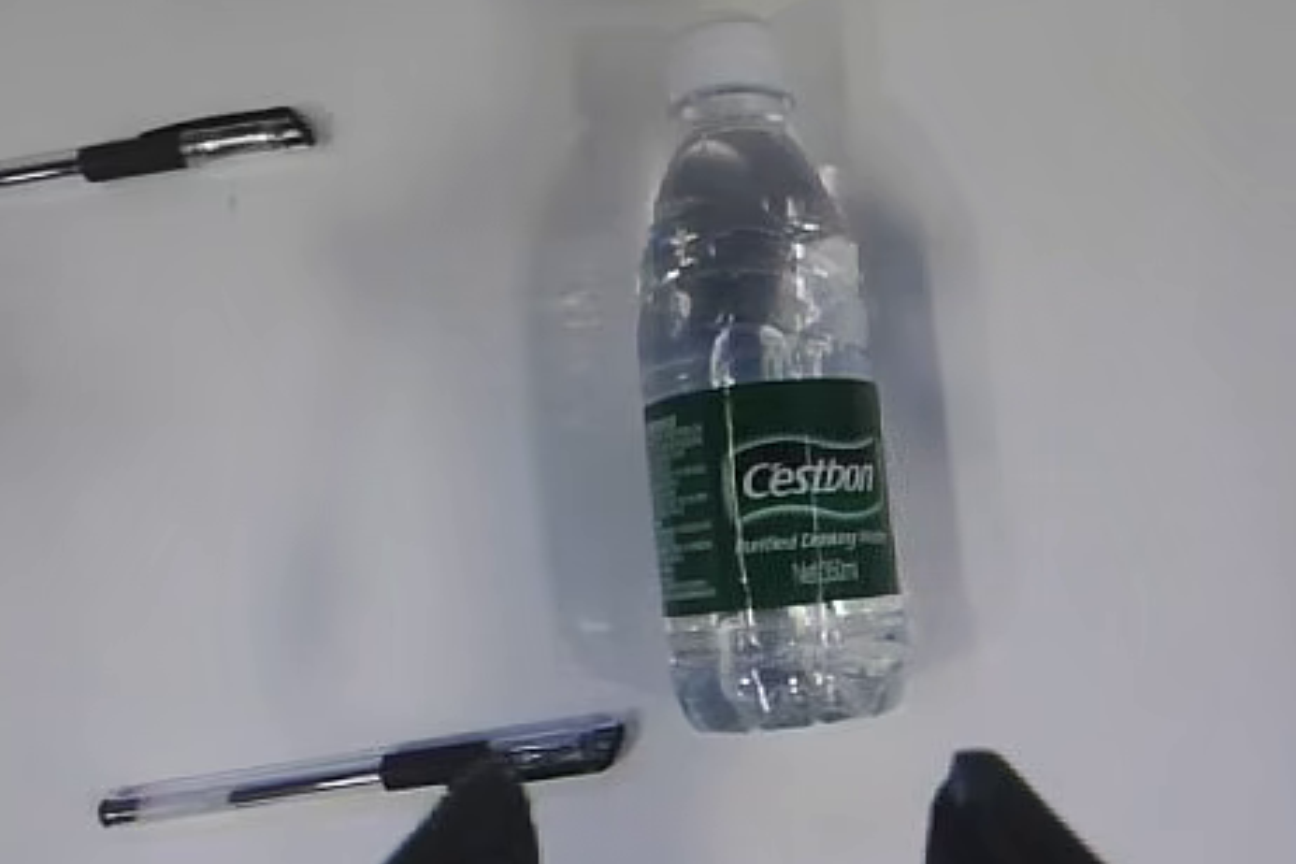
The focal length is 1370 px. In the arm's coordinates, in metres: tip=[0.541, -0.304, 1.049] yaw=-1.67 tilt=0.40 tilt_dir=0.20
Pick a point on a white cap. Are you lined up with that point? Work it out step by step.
White cap: pixel (725, 54)
Going straight down, the gripper lands at: (813, 579)
Error right in the picture ≈ -0.023 m
Error up in the picture ≈ 0.128 m
Picture right, in the arm's axes = (cos(yaw), sin(yaw)) = (cos(-1.67), sin(-1.67)) = (-0.099, -0.995)
Picture up, in the arm's axes = (-sin(yaw), cos(yaw)) = (0.995, -0.099)
Move = error right × picture right + error up × picture up = -0.023 × (-0.099, -0.995) + 0.128 × (0.995, -0.099) = (0.130, 0.010) m
Goal = tip + move = (0.541, -0.304) + (0.130, 0.010) = (0.671, -0.294) m
Distance to move = √(0.130² + 0.010²) = 0.130 m
Lined up (within 0.02 m)? 0.130 ≥ 0.02, so no
